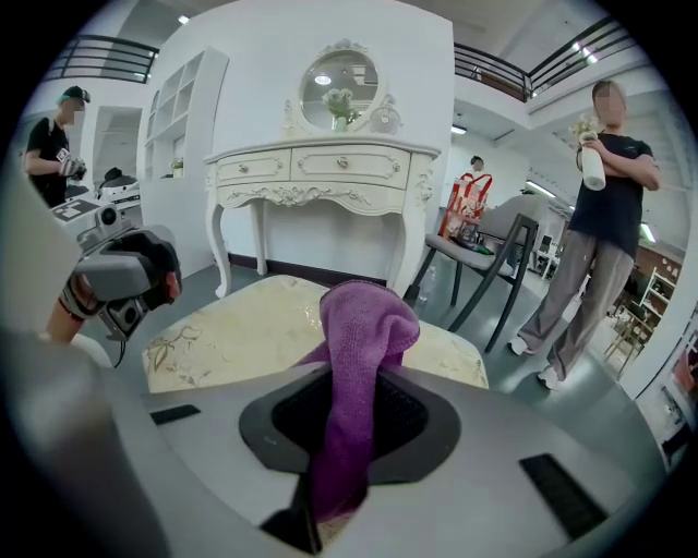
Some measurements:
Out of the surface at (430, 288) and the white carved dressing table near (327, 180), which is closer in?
white carved dressing table near (327, 180)
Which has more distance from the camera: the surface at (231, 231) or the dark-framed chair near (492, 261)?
surface at (231, 231)
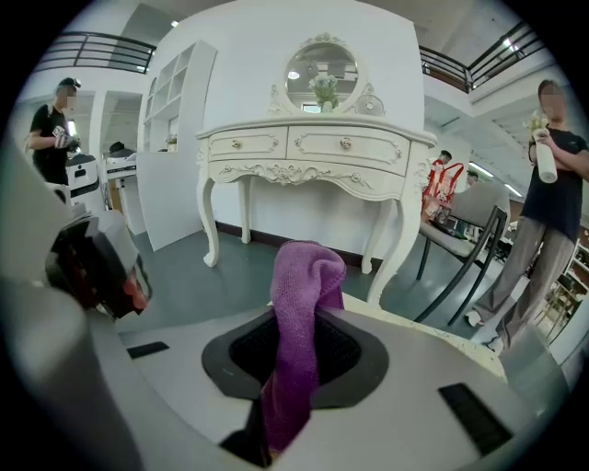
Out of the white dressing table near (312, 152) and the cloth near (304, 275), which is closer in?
cloth
